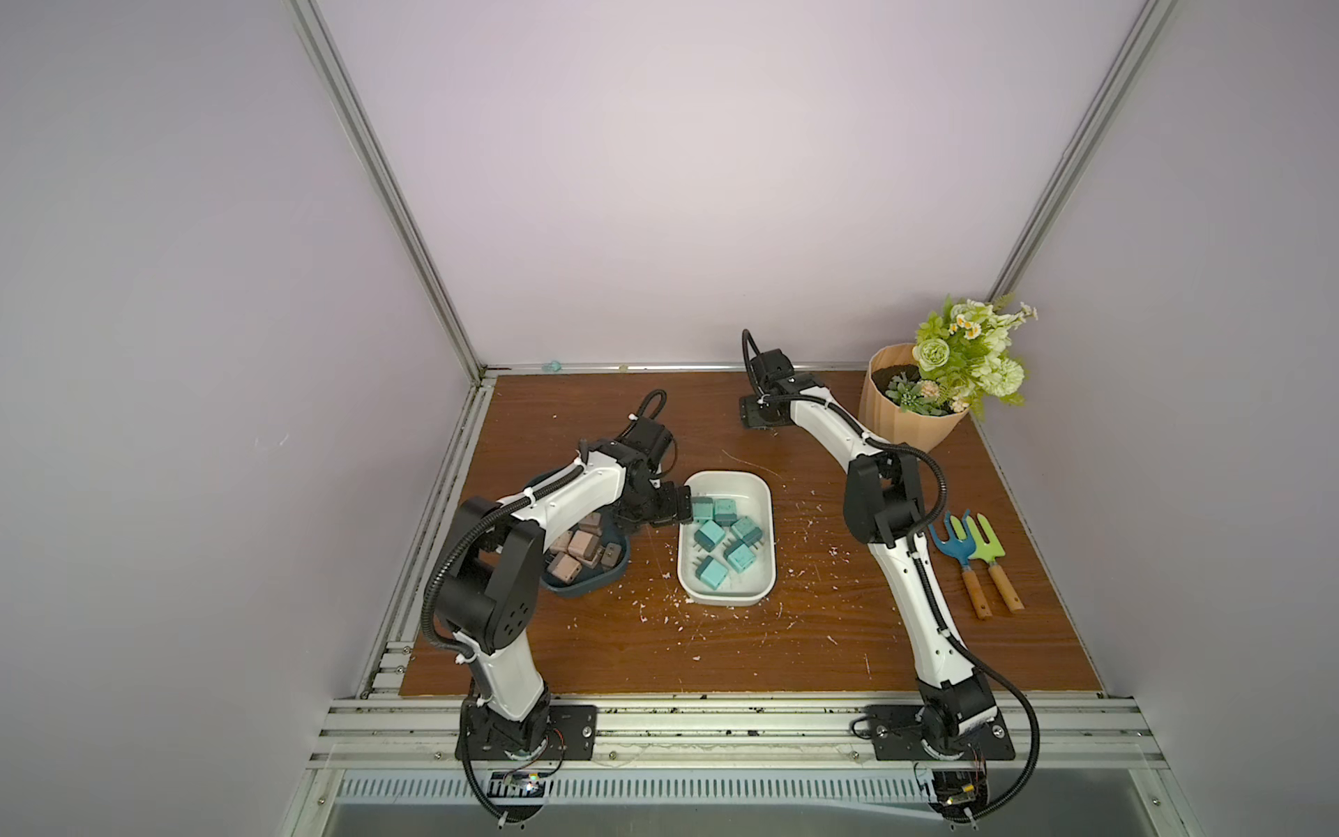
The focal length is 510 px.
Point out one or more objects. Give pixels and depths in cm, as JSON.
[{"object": "green artificial flower plant", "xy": [962, 361], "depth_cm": 86.3}]
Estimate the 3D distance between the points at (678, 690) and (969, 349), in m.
0.735
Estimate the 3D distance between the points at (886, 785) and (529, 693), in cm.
51.3
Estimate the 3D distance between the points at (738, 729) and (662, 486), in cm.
38.4
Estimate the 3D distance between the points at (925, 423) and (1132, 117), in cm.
57.1
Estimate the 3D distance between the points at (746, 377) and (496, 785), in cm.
73.9
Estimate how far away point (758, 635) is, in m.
0.839
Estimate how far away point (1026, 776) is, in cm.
68.3
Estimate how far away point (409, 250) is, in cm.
98.6
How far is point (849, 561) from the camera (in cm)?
92.0
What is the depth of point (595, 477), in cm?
61.6
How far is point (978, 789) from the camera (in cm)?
71.7
